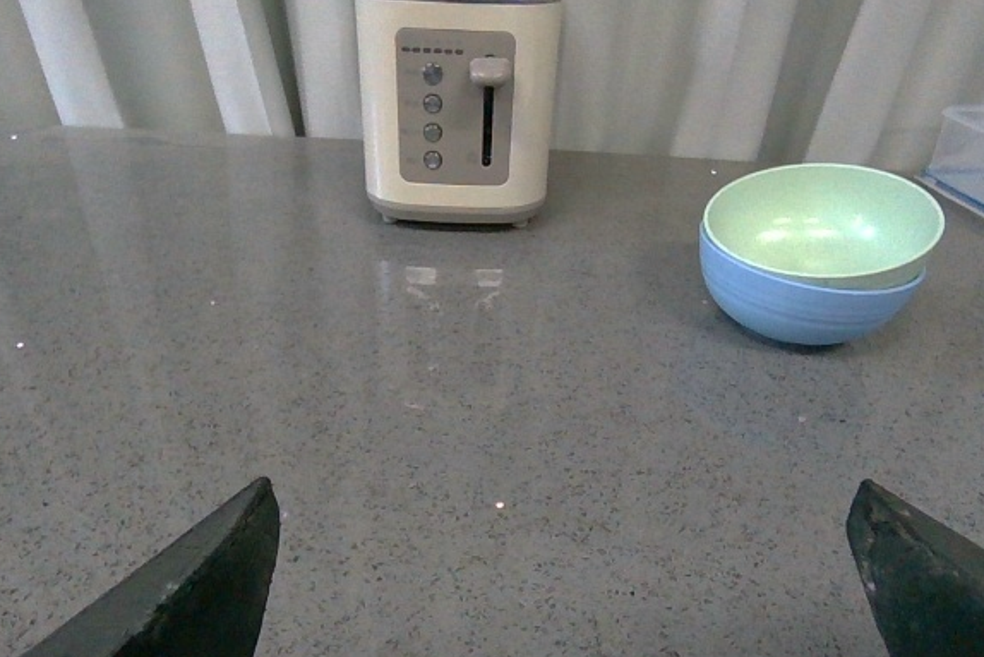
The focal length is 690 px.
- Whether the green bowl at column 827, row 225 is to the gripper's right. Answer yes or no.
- yes
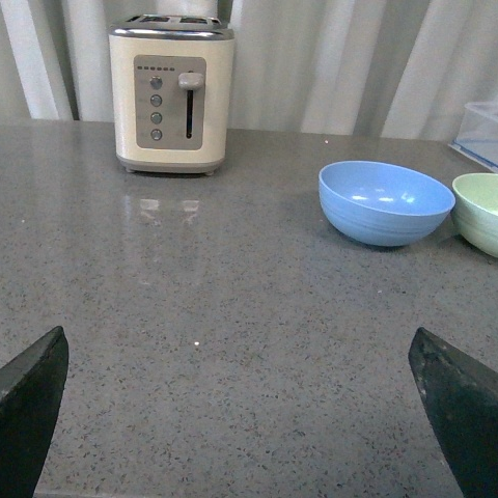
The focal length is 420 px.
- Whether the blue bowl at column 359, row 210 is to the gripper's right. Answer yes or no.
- yes
